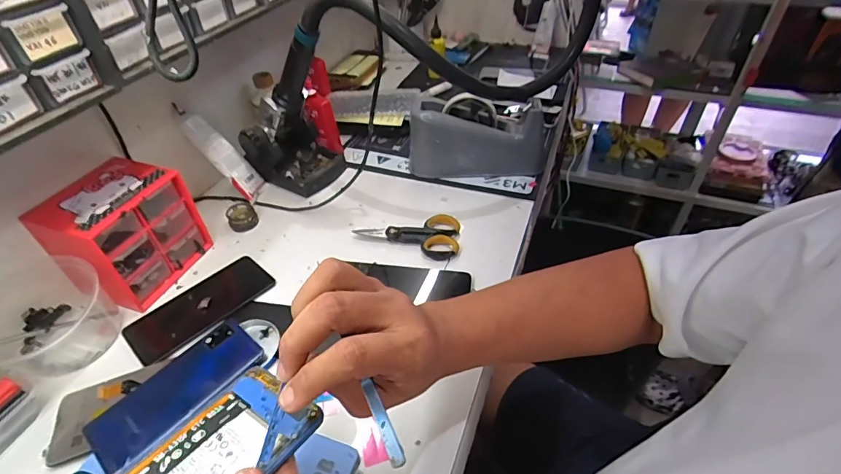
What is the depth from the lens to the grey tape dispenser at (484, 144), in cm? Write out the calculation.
Opposite edges: (410, 141), (545, 138)
Actual size parallel to the image plane ≈ 20.7 cm
Size in pixels = sqrt((545 - 410)^2 + (141 - 138)^2) = 135 px
Focal length ≈ 440 px
Distance from the camera = focal length * actual size / size in pixels = 440 * 20.7 / 135 = 67.5 cm
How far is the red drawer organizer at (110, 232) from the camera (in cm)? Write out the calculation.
Opposite edges: (78, 178), (172, 285)
Actual size parallel to the image plane ≈ 17.0 cm
Size in pixels = sqrt((172 - 78)^2 + (285 - 178)^2) = 142 px
Distance from the camera = focal length * actual size / size in pixels = 440 * 17.0 / 142 = 52.7 cm
